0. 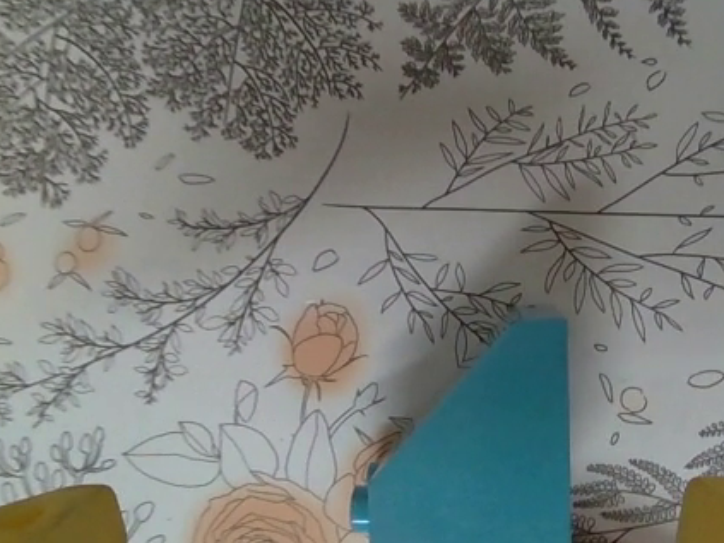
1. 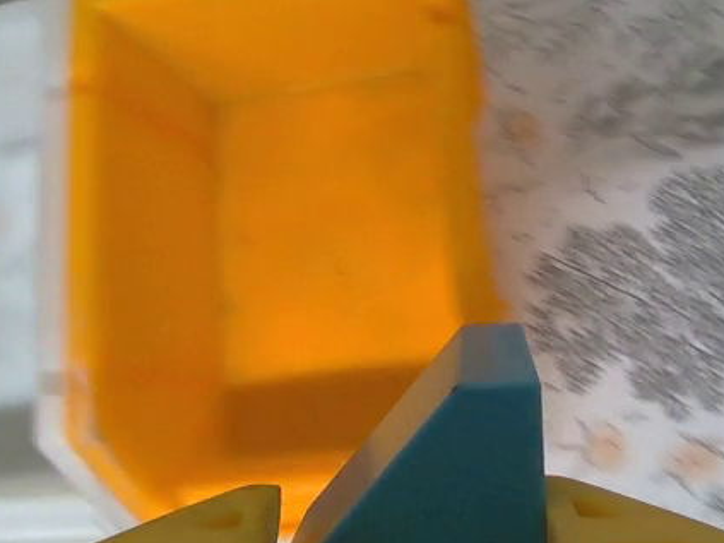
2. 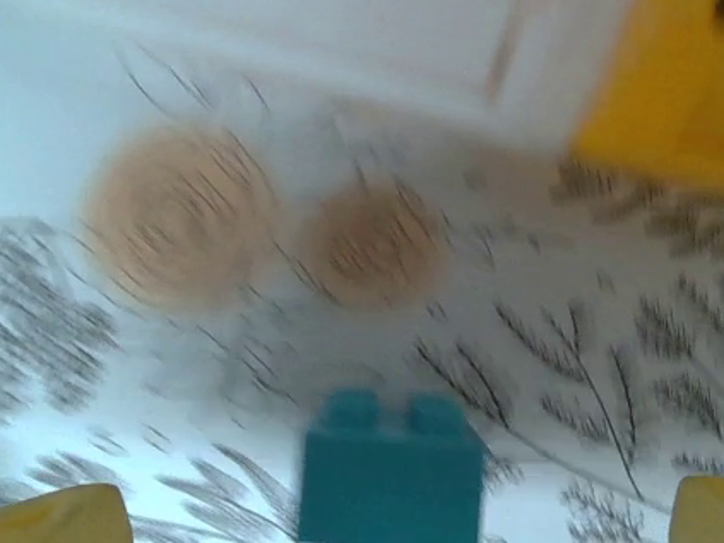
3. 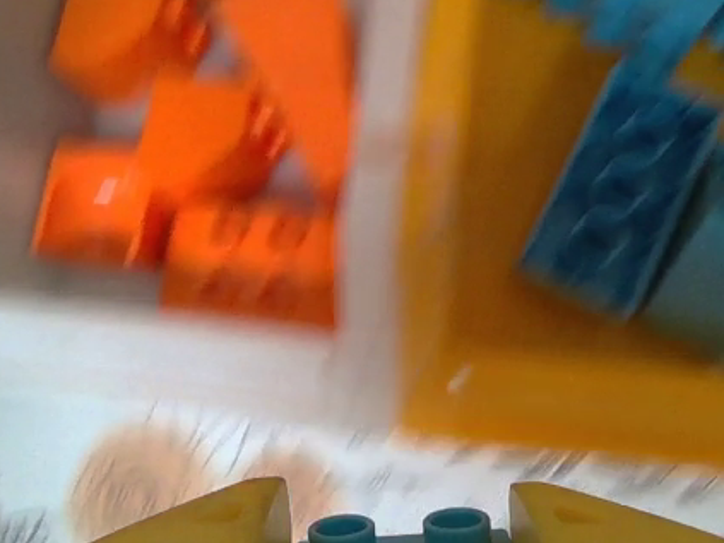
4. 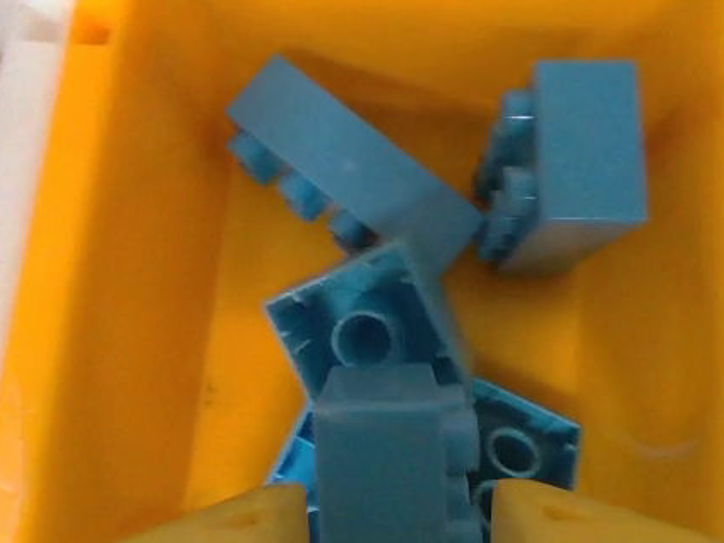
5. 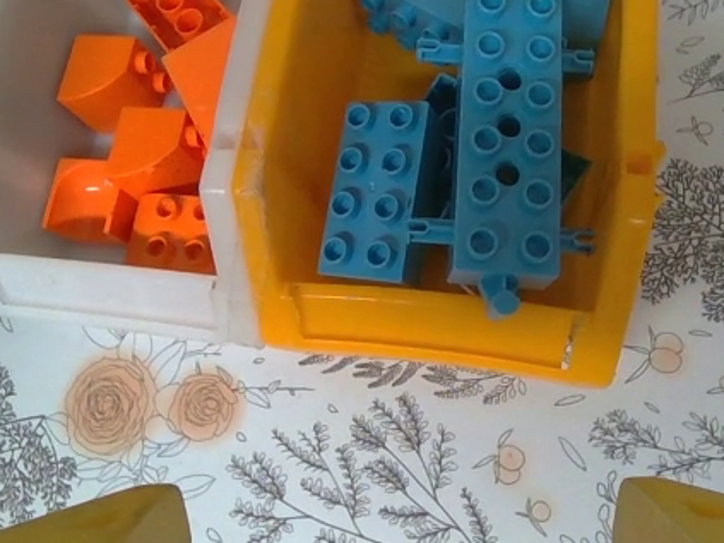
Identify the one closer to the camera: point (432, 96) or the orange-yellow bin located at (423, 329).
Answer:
the orange-yellow bin located at (423, 329)
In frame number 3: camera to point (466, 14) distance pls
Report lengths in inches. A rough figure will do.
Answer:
5 in
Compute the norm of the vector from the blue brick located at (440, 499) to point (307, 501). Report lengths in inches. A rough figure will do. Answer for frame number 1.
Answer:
5 in
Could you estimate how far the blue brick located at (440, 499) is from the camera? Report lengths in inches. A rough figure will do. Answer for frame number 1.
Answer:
3 in
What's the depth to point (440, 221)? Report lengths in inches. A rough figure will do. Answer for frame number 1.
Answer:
10 in
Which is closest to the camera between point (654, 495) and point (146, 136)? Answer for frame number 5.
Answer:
point (654, 495)
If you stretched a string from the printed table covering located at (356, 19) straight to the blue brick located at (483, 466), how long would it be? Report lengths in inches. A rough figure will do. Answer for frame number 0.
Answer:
4 in
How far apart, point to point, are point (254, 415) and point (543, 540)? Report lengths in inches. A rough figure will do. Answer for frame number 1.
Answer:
7 in
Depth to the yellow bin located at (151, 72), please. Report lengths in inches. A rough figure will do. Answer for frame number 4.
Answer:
5 in
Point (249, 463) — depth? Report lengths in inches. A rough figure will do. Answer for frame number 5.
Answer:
10 in
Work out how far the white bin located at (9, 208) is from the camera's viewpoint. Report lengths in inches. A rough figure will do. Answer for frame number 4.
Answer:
4 in
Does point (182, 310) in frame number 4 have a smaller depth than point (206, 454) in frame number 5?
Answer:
yes
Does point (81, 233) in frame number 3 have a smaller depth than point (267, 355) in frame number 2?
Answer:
no
